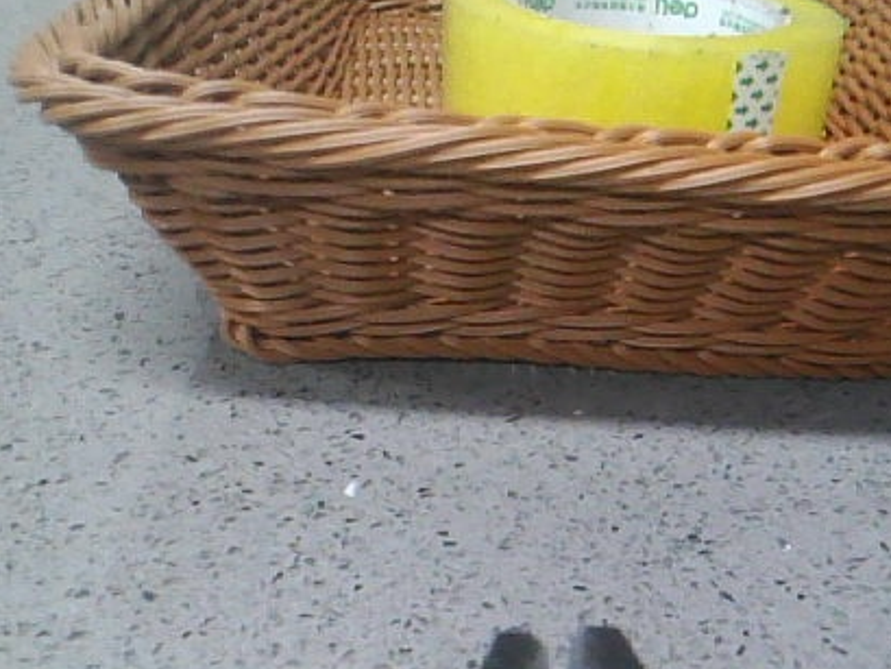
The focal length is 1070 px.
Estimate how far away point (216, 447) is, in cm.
22.2
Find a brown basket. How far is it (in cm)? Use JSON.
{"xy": [354, 219], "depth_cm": 20.9}
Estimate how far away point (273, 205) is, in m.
0.21
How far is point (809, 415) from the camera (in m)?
0.25
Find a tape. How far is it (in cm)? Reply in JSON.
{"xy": [689, 51], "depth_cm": 25.4}
